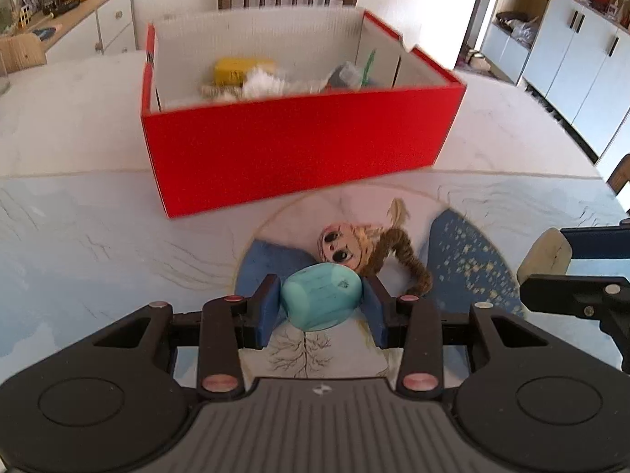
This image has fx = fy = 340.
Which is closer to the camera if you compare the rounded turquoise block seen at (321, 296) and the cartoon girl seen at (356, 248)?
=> the rounded turquoise block
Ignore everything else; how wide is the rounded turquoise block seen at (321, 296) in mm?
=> ~35 mm
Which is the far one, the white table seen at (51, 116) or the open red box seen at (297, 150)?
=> the white table
